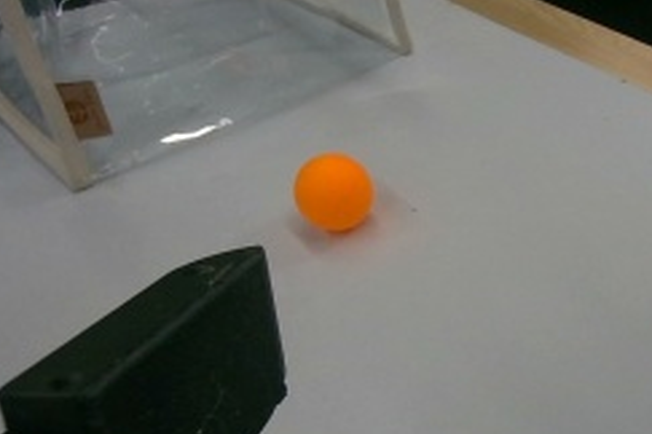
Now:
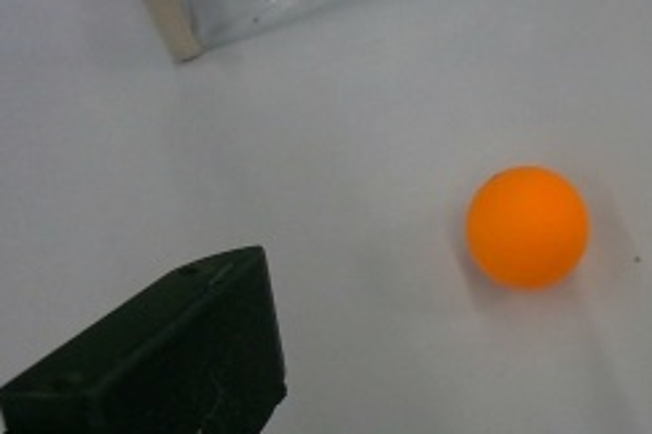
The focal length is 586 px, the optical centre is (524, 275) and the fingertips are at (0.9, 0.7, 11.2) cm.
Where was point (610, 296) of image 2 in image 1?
[403, 230]
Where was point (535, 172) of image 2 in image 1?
[329, 155]
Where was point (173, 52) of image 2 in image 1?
[71, 185]
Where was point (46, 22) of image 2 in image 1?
out of view
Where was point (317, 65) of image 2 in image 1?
[182, 171]
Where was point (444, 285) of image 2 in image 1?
[289, 250]
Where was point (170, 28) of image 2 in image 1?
[73, 164]
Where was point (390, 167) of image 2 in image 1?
[242, 206]
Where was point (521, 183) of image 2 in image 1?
[322, 160]
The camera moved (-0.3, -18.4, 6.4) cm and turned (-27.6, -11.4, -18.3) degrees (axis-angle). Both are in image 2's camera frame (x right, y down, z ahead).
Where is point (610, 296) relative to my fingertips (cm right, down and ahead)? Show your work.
Same point in image 1: (403, 230)
Lens distortion: small
With the camera's turn undone = (403, 230) rotated by (27.6, 11.4, 18.3) degrees = (585, -107)
Parallax in y = -107 − 296 = -403 px
Pixels from centre = -107 − 275 = -382 px
Depth = (focal length × move down − pixels from centre × move ahead) / parallax = (586 × (-18.4) − (-382) × 6.4) / (-403) = (-10782.4 − (-2444.8)) / (-403) = -8337.6 / (-403) = 20.7 cm
Right of the camera = (x − centre x) × depth / focal length = (610 − 524) × 20.7 / 586 = 3.0 cm
Down from the camera = (y − centre y) × depth / focal length = (296 − 275) × 20.7 / 586 = 0.7 cm
From the fingertips = (right, down, depth) − fingertips = (3.0, 0.7, 20.7) − (0.9, 0.7, 11.2) = (2.1, 0.0, 9.5) cm
Between the fingers? no
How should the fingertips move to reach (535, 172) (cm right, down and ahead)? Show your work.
Same point in image 1: (329, 155)
Lens distortion: small
With the camera's turn undone = (329, 155) rotated by (27.6, 11.4, 18.3) degrees = (526, -239)
Parallax in y = -239 − 172 = -411 px
Pixels from centre = -239 − 275 = -514 px
Depth = (focal length × move down − pixels from centre × move ahead) / parallax = (586 × (-18.4) − (-514) × 6.4) / (-411) = (-10782.4 − (-3289.6)) / (-411) = -7492.8 / (-411) = 18.2 cm
Right of the camera = (x − centre x) × depth / focal length = (535 − 524) × 18.2 / 586 = 0.3 cm
Down from the camera = (y − centre y) × depth / focal length = (172 − 275) × 18.2 / 586 = -3.2 cm
From the fingertips = (right, down, depth) − fingertips = (0.3, -3.2, 18.2) − (0.9, 0.7, 11.2) = (-0.6, -3.9, 7.0) cm
Between the fingers? no
